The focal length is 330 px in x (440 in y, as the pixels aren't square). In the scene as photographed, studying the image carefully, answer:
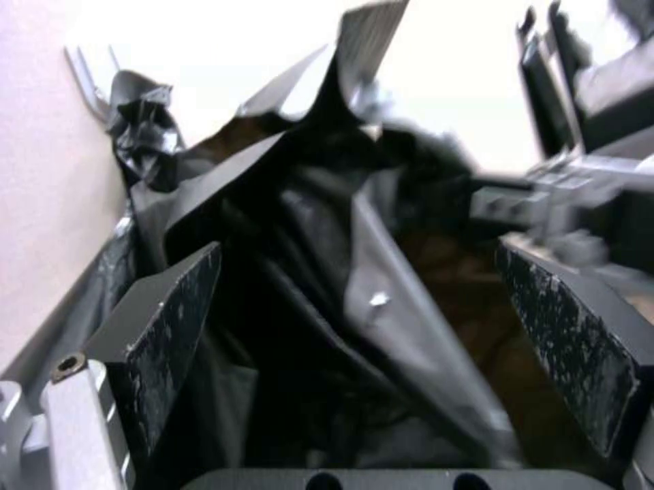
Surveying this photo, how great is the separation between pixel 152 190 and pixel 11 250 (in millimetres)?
87

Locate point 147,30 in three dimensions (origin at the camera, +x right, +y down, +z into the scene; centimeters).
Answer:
(-16.1, -14.4, 29.2)

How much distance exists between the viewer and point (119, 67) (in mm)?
266

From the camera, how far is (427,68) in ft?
2.25

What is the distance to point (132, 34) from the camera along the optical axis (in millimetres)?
283

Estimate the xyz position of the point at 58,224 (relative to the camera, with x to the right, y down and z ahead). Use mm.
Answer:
(-187, -11, 227)

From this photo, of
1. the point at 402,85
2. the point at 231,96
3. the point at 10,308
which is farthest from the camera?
the point at 402,85

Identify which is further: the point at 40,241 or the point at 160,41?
the point at 160,41

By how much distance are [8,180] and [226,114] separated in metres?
0.17

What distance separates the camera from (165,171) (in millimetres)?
240

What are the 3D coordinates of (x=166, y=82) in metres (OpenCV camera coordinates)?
(-0.146, -0.111, 0.297)

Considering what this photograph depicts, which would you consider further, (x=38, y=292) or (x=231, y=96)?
(x=231, y=96)

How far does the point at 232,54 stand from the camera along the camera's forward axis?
1.150 ft

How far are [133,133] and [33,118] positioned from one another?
2.61 inches

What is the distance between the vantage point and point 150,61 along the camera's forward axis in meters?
0.29

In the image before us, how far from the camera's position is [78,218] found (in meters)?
0.23

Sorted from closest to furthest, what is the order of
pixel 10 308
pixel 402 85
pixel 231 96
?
pixel 10 308, pixel 231 96, pixel 402 85

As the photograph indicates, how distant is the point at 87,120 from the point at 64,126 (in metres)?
0.01

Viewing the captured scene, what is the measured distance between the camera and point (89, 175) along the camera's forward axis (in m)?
0.24

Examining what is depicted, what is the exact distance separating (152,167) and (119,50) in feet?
0.33

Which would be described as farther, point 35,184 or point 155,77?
point 155,77

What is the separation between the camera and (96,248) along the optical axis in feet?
0.78

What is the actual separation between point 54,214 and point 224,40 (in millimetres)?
205
